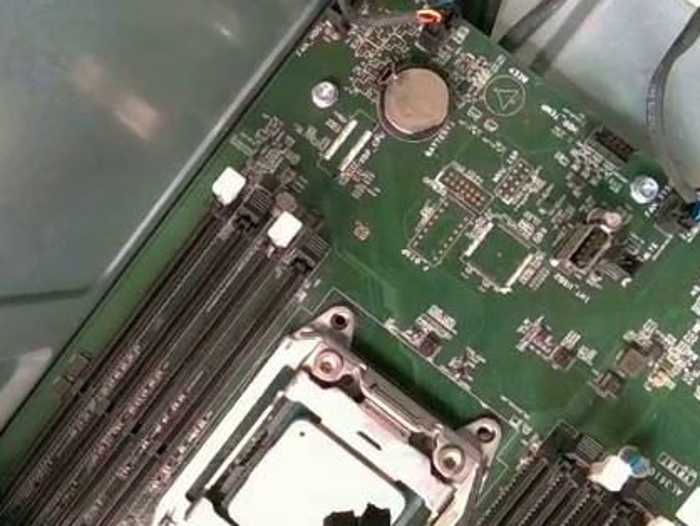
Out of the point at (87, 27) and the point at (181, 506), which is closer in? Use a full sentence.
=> Measured from the camera, the closer of the point at (87, 27) and the point at (181, 506) is the point at (87, 27).
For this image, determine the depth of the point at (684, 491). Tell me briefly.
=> The point at (684, 491) is at a depth of 20.6 centimetres.
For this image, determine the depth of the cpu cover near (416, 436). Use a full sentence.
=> The picture puts the cpu cover near (416, 436) at a depth of 20.1 centimetres.
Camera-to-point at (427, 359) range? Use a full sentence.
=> The point at (427, 359) appears at a camera distance of 20.5 centimetres.
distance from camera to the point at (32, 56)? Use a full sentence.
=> The point at (32, 56) appears at a camera distance of 9.6 centimetres.
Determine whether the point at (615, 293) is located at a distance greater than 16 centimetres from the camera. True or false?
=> True.
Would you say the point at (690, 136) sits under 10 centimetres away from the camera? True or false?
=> False.
